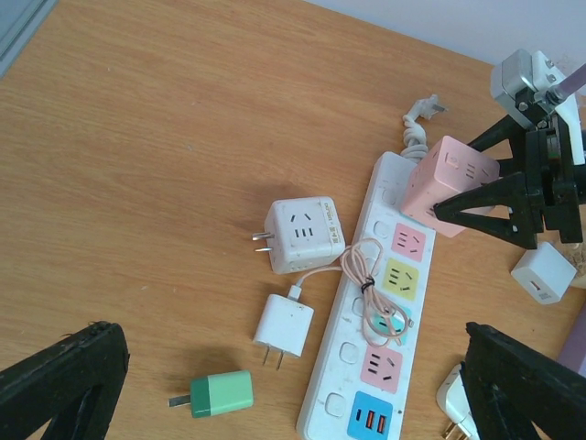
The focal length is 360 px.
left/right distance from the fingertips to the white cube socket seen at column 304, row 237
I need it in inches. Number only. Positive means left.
-0.3

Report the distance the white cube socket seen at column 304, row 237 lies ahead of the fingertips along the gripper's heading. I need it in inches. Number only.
7.8

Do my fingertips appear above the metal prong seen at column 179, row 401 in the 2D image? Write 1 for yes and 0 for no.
1

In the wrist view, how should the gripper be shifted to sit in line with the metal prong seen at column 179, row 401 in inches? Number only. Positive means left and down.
(+3.3, +6.4)

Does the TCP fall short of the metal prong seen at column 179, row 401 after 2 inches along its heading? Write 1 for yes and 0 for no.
1

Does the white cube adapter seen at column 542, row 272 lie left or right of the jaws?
right

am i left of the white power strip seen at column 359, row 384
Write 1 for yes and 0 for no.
1

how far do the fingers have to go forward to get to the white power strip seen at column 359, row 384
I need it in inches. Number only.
5.3

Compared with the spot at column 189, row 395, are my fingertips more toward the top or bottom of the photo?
top

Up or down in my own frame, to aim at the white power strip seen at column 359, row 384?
down

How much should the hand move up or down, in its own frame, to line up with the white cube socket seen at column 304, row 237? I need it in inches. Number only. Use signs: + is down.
+3.1

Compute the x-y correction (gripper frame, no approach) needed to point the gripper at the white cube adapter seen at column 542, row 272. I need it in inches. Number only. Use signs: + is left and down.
(-10.7, +6.0)

